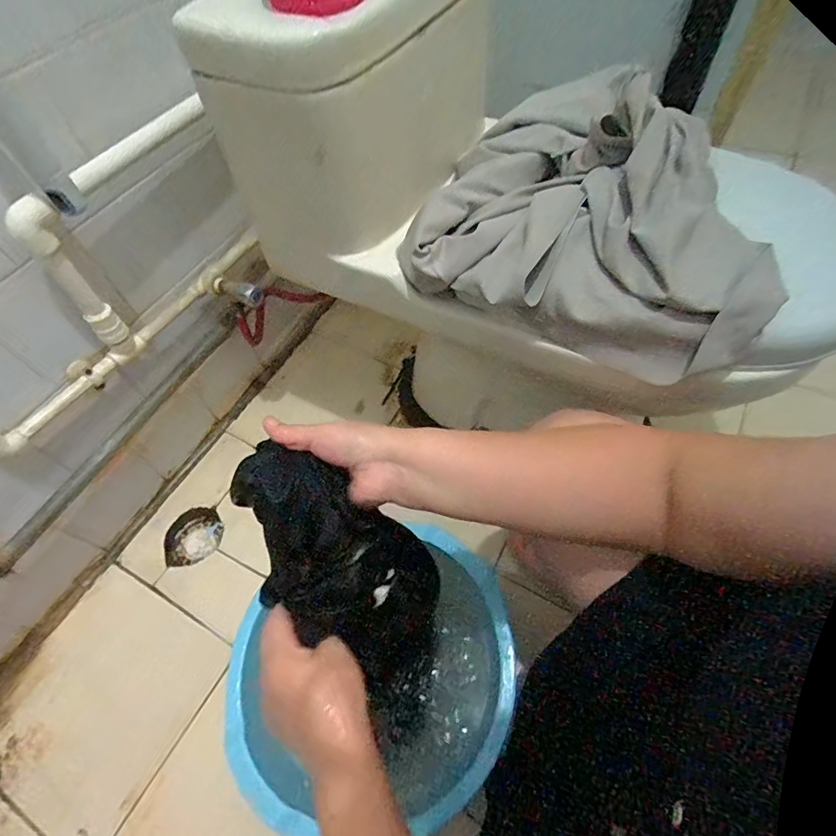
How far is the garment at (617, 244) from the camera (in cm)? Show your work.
Edge pixels: (482, 134), (734, 362)
Actual size ≈ 36.0 cm
Apparent size = sqrt((734 - 482)^2 + (362 - 134)^2) = 340 px
Focal length ≈ 460 px
Depth = focal length * actual size / apparent size = 460 * 36.0 / 340 = 48.7 cm
